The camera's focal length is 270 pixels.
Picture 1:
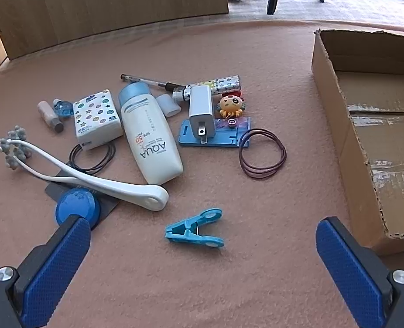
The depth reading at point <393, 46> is 0.269 m.
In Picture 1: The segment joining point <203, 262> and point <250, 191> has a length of 0.079 m.
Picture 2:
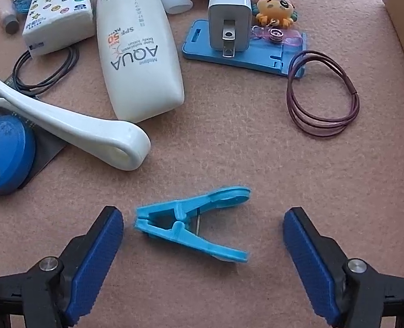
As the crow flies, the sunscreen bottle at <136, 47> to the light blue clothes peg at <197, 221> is 0.095 m.
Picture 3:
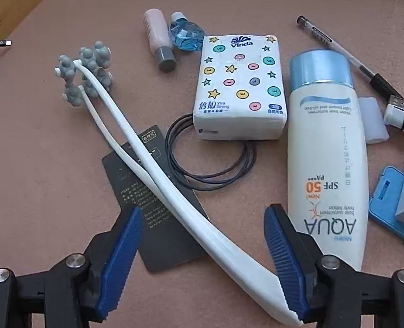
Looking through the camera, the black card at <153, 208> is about 0.168 m away.
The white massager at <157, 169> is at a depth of 0.144 m.
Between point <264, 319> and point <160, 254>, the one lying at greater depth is point <160, 254>.
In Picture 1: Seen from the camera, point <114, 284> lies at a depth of 0.215 m.
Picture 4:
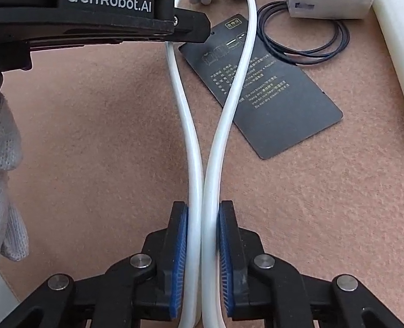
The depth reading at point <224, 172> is 0.136 m.
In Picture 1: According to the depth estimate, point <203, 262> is 0.218 m from the camera.
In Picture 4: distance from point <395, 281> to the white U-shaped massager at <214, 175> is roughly 0.105 m
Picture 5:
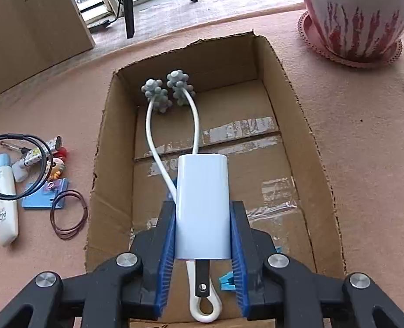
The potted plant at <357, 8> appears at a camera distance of 0.194 m.
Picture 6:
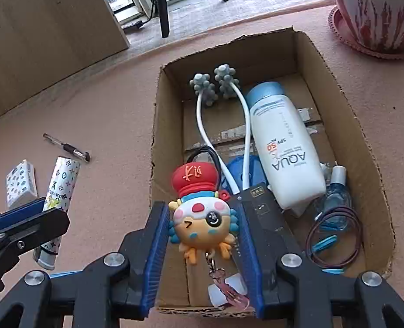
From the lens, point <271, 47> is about 0.275 m away.
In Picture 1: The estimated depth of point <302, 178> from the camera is 0.247 m.
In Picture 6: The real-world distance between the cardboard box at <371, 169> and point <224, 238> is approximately 0.129 m.
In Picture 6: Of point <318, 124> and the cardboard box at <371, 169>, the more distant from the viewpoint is point <318, 124>.
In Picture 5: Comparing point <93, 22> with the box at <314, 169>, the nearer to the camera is the box at <314, 169>.
